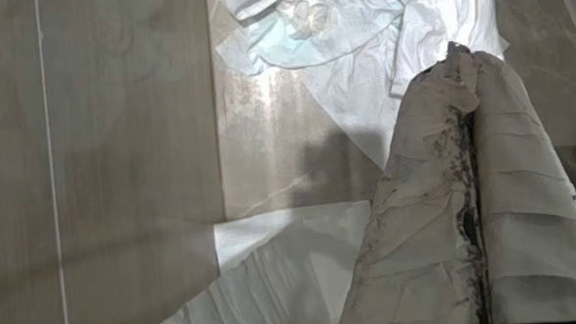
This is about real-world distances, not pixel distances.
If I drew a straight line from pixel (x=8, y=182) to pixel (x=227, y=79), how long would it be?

About 31.4 cm.

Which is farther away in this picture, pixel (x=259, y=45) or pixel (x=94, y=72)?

pixel (x=259, y=45)

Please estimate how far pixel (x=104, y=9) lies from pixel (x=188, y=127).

I get 14.9 cm.

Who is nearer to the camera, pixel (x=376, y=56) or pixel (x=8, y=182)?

Pixel (x=8, y=182).

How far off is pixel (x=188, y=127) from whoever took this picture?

56.5 cm or so.

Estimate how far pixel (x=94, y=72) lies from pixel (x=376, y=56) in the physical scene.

Straight line: 27.0 cm.

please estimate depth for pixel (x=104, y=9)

Somewhere near 43.9 cm.

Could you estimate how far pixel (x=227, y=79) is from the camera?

62.8 cm.

